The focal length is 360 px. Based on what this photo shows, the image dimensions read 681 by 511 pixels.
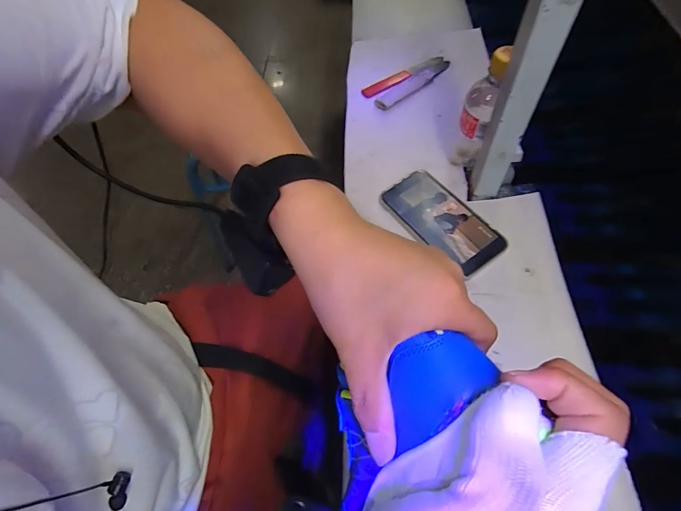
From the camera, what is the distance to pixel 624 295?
48.0 centimetres

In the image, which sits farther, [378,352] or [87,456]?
[87,456]

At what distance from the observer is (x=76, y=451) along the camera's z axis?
257 mm

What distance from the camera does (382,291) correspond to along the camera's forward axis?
0.655ft

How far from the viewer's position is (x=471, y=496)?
135 millimetres

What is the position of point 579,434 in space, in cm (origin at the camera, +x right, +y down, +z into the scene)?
(10.0, 7.5, 15.1)

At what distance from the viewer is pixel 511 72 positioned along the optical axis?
347 mm

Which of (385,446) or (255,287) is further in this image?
(255,287)

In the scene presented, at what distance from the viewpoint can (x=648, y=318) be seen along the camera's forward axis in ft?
1.535

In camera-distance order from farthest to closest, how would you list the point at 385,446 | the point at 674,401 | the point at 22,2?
the point at 674,401, the point at 22,2, the point at 385,446

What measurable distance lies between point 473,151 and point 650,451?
403mm

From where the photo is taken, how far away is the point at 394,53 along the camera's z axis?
26.30 inches

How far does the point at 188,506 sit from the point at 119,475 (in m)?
0.129

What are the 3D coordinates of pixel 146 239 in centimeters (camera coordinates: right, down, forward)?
(-75.9, -6.3, 141.0)

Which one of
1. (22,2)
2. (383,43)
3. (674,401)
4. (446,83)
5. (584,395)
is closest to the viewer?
(584,395)

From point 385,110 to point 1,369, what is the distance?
0.557 meters

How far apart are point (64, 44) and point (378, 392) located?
294mm

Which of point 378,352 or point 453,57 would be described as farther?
point 453,57

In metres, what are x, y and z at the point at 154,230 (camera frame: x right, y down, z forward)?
(-0.727, -0.098, 1.408)

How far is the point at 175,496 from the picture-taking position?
35.8 centimetres

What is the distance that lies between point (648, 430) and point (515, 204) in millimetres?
289

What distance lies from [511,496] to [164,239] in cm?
148.1

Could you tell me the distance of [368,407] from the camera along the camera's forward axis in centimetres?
19.8
